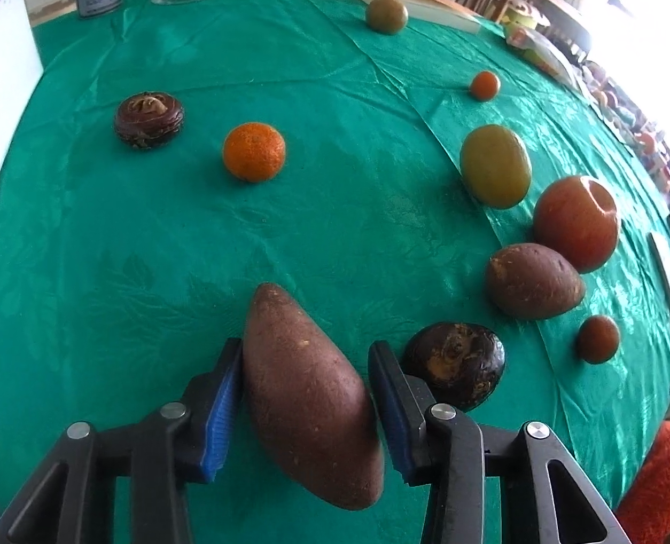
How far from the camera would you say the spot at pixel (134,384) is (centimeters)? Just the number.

10.7

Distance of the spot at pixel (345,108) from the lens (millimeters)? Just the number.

209

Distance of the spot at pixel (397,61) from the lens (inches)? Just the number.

10.5

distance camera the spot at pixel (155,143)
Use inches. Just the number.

6.0

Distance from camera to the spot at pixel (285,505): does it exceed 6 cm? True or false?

True

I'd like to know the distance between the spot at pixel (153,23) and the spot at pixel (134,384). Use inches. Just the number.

13.3

